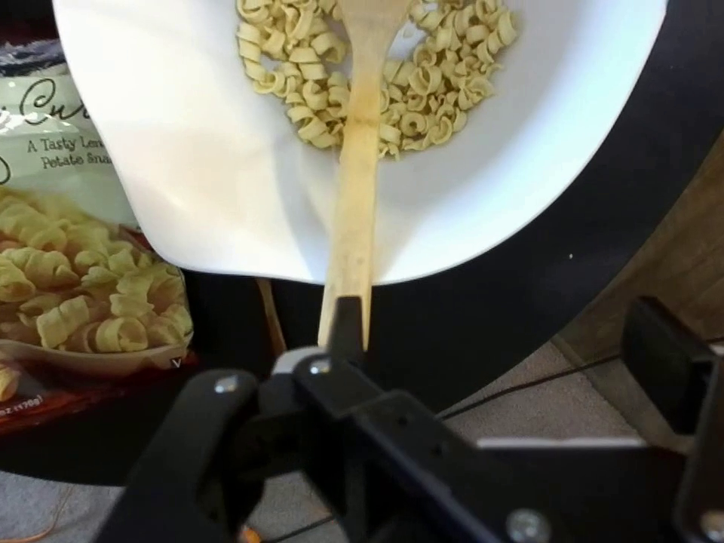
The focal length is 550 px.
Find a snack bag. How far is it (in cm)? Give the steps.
Location: (51, 317)
Endpoints: (10, 77), (61, 412)
Span in pixels = √((61 - 10)² + (412 - 77)²) = 339 px
Actual span ≈ 26.2 cm
Depth = focal length · actual span / span in pixels = 550 · 26.2 / 339 = 42.5 cm
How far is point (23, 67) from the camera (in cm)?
38.0
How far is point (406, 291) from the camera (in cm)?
47.2
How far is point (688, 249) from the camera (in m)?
1.25
